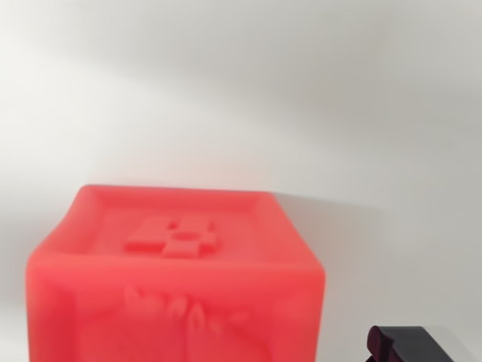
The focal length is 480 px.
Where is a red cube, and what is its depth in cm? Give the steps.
Position in the image: (174, 300)
Opposite edges: (28, 311), (320, 311)
Size in pixels = 320 - 28 = 292 px
True size ≈ 5.5 cm
Distance = focal length * true size / size in pixels = 480 * 5.5 / 292 = 9.0 cm
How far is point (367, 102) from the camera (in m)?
0.129
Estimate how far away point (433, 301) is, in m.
0.145
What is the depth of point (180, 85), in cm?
12.8
